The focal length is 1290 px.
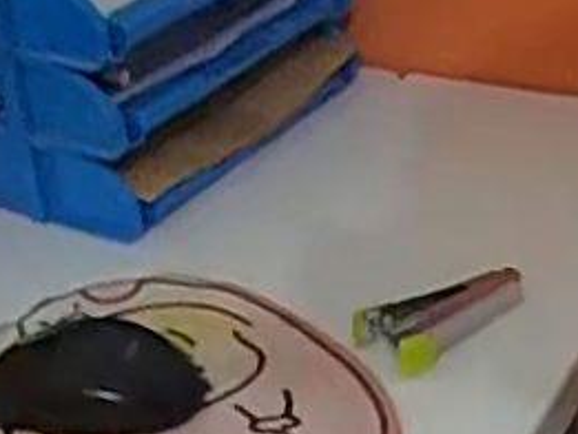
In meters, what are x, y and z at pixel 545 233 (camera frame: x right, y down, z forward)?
(0.201, 0.013, 1.005)

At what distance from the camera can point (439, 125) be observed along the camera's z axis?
2.997ft

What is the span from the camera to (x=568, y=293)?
3.452 ft

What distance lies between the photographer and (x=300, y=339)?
0.63 meters

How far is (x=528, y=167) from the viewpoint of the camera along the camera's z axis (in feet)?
3.08

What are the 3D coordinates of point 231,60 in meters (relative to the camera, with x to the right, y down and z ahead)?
(-0.035, -0.094, 0.787)

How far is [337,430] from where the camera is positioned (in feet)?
1.86

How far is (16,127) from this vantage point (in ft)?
2.42

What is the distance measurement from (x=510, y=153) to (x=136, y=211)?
317mm

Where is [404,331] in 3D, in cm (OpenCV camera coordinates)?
(5.6, 5.5, 62.1)

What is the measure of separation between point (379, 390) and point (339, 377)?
0.065 ft

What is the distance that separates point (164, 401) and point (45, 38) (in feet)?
0.74

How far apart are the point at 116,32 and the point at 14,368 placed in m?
0.19

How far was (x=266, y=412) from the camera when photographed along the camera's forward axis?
0.58 meters

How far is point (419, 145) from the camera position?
930 mm

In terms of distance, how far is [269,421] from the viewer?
577 millimetres
